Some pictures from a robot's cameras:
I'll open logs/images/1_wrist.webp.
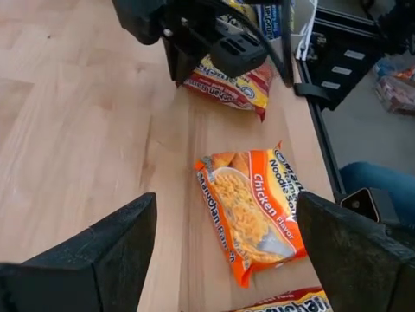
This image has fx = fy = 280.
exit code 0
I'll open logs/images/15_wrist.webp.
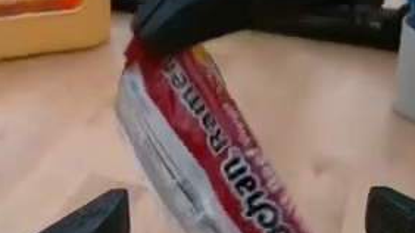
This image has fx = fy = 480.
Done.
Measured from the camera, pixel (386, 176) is 36.4 cm away.
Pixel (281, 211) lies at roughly 15.9 cm from the camera.
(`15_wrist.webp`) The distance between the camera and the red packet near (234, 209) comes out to 16.0 cm.
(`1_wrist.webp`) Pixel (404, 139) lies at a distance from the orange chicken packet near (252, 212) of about 196.9 cm.
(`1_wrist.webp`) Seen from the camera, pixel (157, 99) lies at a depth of 36.2 cm.
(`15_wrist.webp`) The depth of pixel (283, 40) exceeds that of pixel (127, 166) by 18.1 cm.
